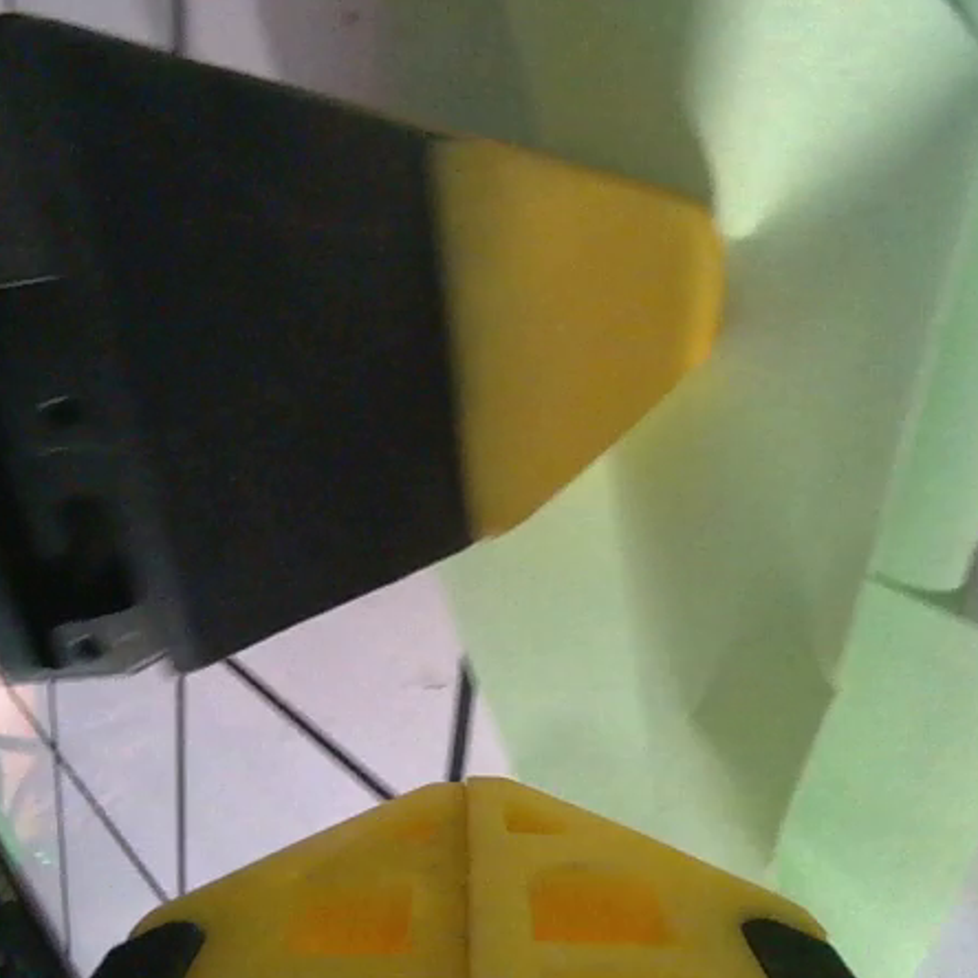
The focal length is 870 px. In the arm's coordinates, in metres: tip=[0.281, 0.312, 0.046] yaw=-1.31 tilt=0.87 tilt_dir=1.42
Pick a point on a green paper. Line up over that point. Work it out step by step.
Green paper: at (939, 708)
Spot straight below the gripper: (652, 739)
Error right in the picture ≈ 0.035 m
Error up in the picture ≈ 0.014 m
Picture right, in the arm's axes = (cos(yaw), sin(yaw)) = (cos(-1.31), sin(-1.31)) = (0.258, -0.966)
Picture up, in the arm's axes = (-sin(yaw), cos(yaw)) = (0.966, 0.258)
Move = error right × picture right + error up × picture up = 0.035 × (0.258, -0.966) + 0.014 × (0.966, 0.258) = (0.023, -0.030) m
Target = tip + move = (0.281, 0.312) + (0.023, -0.030) = (0.304, 0.282) m
Length of the move = √(0.023² + (-0.030)²) = 0.038 m
Lined up to begin with (within 0.02 m)? 0.038 ≥ 0.02, so no
